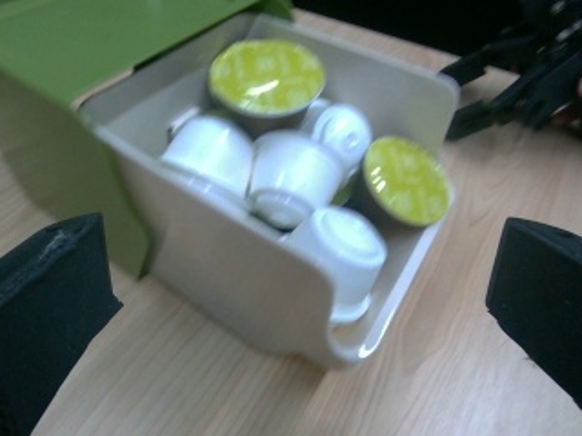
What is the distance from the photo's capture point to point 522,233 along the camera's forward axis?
0.260 feet

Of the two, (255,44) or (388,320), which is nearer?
(388,320)

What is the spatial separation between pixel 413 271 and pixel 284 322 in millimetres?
70

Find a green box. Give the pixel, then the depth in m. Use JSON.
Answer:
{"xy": [39, 117], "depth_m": 0.166}

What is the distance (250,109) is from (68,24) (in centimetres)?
11.3

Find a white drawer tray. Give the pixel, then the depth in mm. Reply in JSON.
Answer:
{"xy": [240, 273], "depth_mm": 163}

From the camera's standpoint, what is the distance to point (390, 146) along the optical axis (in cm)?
22.0

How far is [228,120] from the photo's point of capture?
19.2 centimetres

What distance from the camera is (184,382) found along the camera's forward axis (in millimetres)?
205

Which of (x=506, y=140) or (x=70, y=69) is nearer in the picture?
(x=70, y=69)

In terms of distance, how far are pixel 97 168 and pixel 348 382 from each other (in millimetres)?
165

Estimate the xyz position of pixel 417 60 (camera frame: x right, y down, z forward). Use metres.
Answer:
(0.139, -0.175, 0.449)

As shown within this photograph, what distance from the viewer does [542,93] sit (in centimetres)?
29.8

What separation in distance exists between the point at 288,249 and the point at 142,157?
0.069 meters

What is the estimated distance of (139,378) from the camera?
204 millimetres

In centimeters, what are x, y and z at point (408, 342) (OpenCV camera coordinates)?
(6.7, 7.1, 23.1)

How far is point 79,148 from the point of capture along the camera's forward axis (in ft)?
0.522

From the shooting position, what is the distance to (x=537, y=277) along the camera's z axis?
7.7 cm

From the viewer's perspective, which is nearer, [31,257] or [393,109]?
[31,257]
